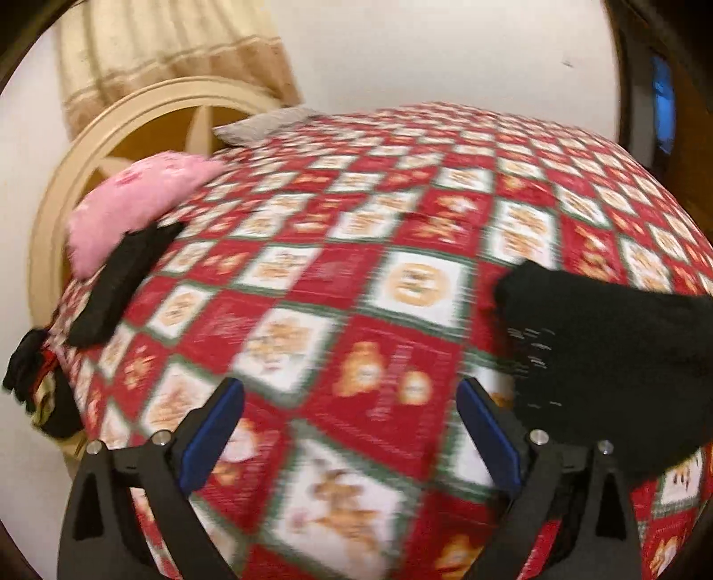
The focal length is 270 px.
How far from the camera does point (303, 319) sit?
0.232 metres

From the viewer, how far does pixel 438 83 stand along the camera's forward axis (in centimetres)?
135.9

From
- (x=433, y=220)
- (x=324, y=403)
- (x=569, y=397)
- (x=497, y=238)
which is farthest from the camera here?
(x=433, y=220)

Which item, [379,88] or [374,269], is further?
[379,88]

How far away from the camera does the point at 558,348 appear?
0.401 feet

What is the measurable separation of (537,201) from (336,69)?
1.991 metres

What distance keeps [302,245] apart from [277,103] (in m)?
1.683

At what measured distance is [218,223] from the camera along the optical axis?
1.440ft

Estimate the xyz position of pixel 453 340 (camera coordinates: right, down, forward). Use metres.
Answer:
(0.075, 0.026, 0.182)

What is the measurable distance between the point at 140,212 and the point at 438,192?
74.4 cm

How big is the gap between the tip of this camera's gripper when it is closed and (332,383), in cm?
5.5

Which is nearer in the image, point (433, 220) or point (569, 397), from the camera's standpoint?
point (569, 397)

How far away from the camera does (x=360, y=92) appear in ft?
5.125

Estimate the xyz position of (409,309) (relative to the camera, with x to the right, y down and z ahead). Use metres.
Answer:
(0.048, 0.005, 0.210)

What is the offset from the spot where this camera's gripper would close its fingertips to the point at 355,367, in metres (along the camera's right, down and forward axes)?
(0.005, 0.009, 0.055)

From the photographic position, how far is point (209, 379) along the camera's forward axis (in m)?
0.206

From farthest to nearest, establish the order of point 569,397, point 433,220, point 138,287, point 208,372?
1. point 138,287
2. point 433,220
3. point 208,372
4. point 569,397

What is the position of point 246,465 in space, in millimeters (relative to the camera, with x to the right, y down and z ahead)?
(-68, 108, 150)

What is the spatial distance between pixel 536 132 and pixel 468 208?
0.680 metres

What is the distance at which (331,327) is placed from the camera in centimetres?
21.7

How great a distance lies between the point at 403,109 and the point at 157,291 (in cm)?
125.7

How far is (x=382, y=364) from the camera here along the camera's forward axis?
7.21 inches

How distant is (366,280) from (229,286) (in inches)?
6.33

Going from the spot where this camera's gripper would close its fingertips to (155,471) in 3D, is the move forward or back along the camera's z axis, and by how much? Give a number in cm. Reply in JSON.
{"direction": "back", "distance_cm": 8.0}

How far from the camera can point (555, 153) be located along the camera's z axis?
0.425 metres

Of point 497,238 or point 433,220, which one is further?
point 433,220

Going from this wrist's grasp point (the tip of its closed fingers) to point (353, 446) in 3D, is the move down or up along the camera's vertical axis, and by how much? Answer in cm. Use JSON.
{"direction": "down", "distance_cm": 5.0}
